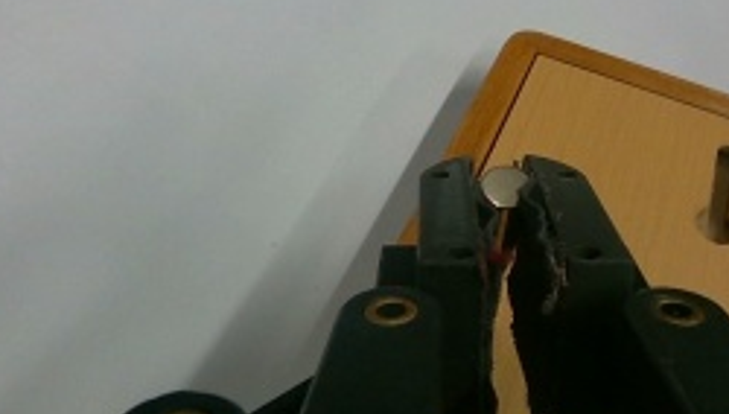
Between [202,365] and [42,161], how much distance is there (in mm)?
63

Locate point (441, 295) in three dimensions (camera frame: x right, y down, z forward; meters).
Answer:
(0.010, 0.011, 0.078)

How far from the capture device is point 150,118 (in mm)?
165

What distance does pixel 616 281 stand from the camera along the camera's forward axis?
0.243 feet

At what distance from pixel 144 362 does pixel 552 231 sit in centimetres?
9.1

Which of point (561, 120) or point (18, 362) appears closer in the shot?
point (18, 362)

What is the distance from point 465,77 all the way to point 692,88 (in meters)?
0.064

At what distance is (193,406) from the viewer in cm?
6.4

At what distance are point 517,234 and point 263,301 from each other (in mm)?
69

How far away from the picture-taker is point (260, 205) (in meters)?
0.156

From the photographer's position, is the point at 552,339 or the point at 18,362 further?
the point at 18,362

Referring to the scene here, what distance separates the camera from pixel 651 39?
0.206 meters

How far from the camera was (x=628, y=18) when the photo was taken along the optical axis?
8.26 inches

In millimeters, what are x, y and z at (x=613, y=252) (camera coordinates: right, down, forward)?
(31, 6, 76)

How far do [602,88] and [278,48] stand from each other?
90 mm

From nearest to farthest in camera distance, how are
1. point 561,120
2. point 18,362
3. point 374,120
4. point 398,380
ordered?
point 398,380
point 18,362
point 561,120
point 374,120

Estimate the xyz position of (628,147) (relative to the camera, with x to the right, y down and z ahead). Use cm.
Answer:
(6.5, -1.5, 15.0)

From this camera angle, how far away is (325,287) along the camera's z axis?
14.8cm

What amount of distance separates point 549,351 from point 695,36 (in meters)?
0.179

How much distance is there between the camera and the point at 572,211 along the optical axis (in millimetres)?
85

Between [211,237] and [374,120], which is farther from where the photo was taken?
[374,120]

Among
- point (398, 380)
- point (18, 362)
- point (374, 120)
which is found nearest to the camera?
point (398, 380)

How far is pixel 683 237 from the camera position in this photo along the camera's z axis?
0.450 feet
